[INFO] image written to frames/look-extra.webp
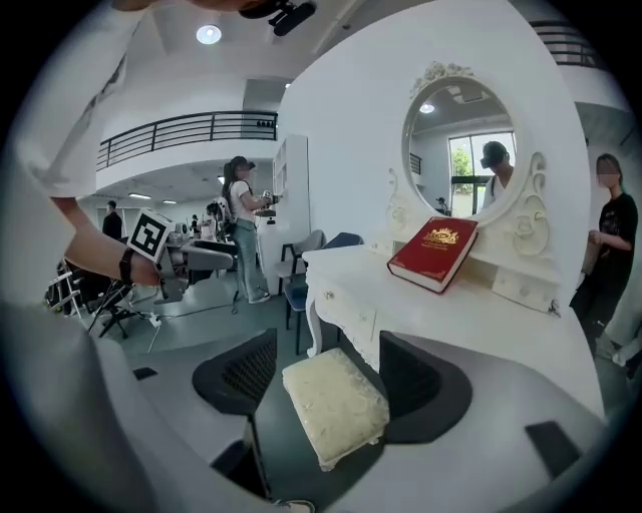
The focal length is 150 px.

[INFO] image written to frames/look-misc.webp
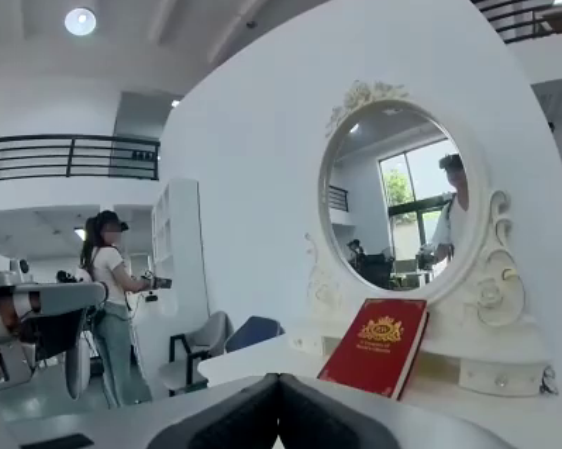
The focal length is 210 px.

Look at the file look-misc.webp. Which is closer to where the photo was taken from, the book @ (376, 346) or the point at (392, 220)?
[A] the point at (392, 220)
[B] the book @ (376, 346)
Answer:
[B]
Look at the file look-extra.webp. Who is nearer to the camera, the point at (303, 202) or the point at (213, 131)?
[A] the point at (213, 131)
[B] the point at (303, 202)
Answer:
[B]
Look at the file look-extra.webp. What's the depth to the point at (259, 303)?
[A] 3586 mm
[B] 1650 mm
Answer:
[B]
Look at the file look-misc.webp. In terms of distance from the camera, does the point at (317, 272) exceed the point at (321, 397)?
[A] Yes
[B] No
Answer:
[A]
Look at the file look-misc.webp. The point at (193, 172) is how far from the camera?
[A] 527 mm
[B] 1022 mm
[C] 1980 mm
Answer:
[C]
